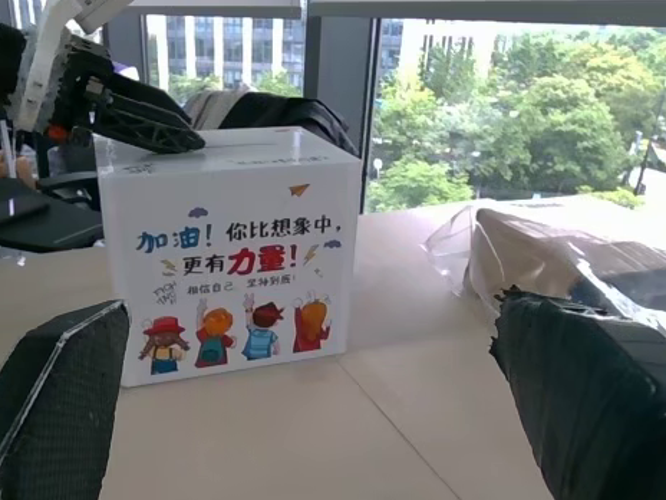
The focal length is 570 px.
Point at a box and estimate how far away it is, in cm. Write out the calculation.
Pixel: (230, 234)
Edges: (111, 262), (353, 235)
Apparent span = √((353 − 111)² + (262 − 235)²) = 244 px
Real span ≈ 15.2 cm
Distance = focal length × real span ÷ apparent span = 570 × 15.2 ÷ 244 = 35.5 cm
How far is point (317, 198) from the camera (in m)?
0.36
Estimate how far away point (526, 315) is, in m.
0.09
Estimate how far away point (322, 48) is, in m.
1.00
